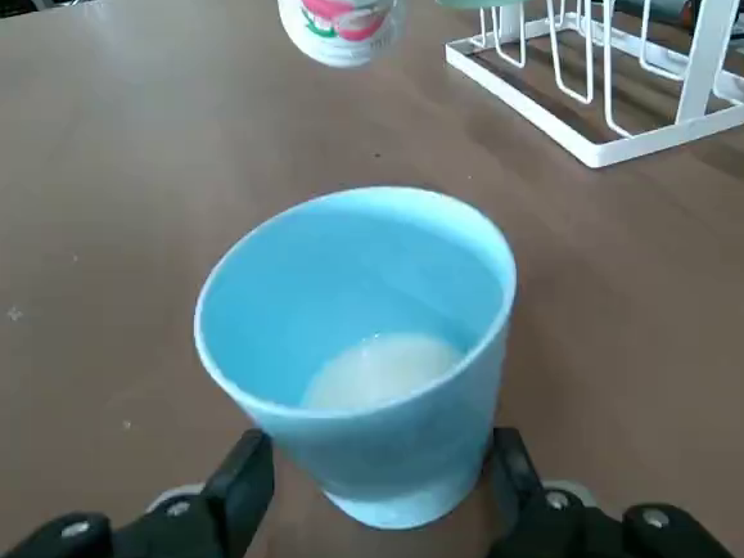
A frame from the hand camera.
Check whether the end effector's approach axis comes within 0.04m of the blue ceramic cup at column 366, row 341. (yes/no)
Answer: Yes.
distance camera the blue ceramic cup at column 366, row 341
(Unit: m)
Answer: 0.183
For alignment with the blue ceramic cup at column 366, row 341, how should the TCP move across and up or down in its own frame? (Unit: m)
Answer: 0.008 left, 0.024 up
